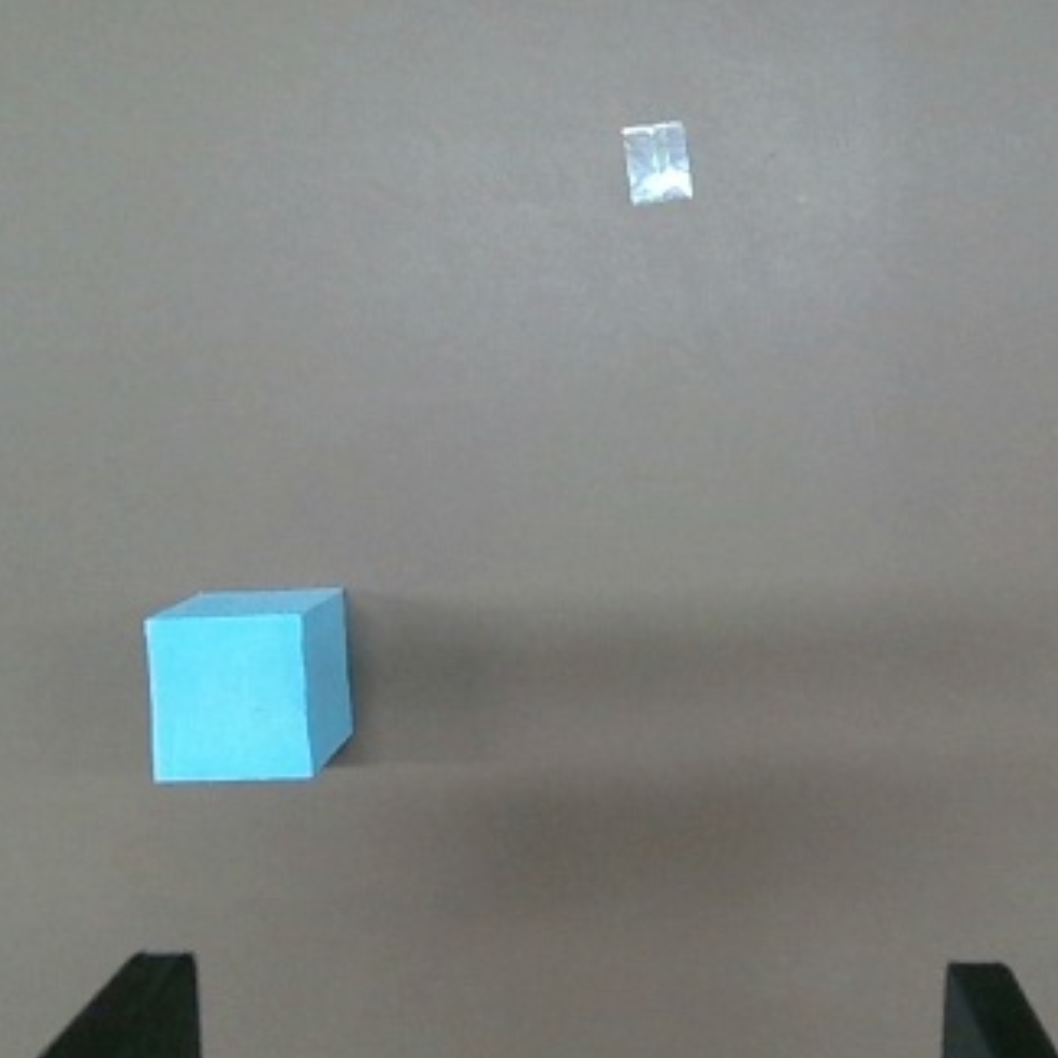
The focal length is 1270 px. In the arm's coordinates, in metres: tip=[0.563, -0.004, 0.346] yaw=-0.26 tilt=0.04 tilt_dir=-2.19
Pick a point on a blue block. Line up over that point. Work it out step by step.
Blue block: at (243, 664)
Spot straight below the gripper: (645, 550)
Gap right in the picture ~ -0.142 m
Gap up in the picture ~ -0.027 m
Picture right, in the arm's axes = (cos(yaw), sin(yaw)) = (cos(-0.26), sin(-0.26)) = (0.966, -0.257)
Picture up, in the arm's axes = (-sin(yaw), cos(yaw)) = (0.257, 0.966)
Move = gap right * picture right + gap up * picture up = -0.142 * (0.966, -0.257) + (-0.027) * (0.257, 0.966) = (-0.144, 0.010) m
Goal = tip + move = (0.563, -0.004) + (-0.144, 0.010) = (0.419, 0.006) m
Length of the move = sqrt((-0.144)**2 + 0.010**2) = 0.144 m
Lined up to begin with (within 0.02 m)? 0.144 >= 0.02, so no
